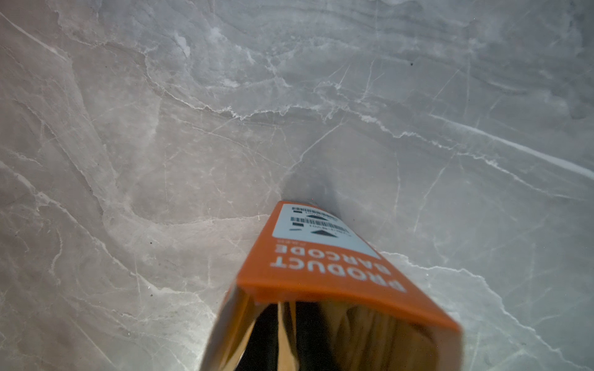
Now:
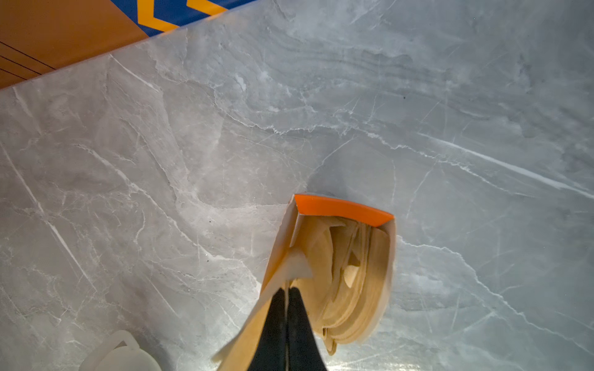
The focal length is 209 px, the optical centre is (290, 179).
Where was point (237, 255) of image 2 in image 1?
[191, 287]
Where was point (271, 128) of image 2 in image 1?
[228, 111]
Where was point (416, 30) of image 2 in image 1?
out of view
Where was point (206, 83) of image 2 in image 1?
[133, 45]
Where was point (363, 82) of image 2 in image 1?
[355, 42]
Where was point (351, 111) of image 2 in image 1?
[338, 85]
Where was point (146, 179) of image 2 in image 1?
[58, 186]
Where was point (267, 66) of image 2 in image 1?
[219, 19]
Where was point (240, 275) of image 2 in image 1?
[196, 313]
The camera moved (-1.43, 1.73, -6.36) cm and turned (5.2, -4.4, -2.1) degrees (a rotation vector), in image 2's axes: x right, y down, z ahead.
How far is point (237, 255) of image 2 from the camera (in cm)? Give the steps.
Same point in image 1: (191, 287)
Lens distortion: small, but non-square pixels can throw off triangulation
Depth ≈ 23.9 cm
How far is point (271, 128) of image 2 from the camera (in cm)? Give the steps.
Same point in image 1: (228, 111)
Lens distortion: small
Corrected for the turn = (228, 111) rotated by (-5.2, 4.4, 2.1) degrees = (248, 131)
Parallax in x = 248 - 271 = -23 px
Pixels from centre = 248 - 290 = -42 px
Depth = (focal length · move right - pixels from centre · move ahead) / parallax = (209 · (-1.43) - (-42) · (-6.36)) / (-23) = (-298.87 - 267.12) / (-23) = -565.99 / (-23) = 24.6 cm
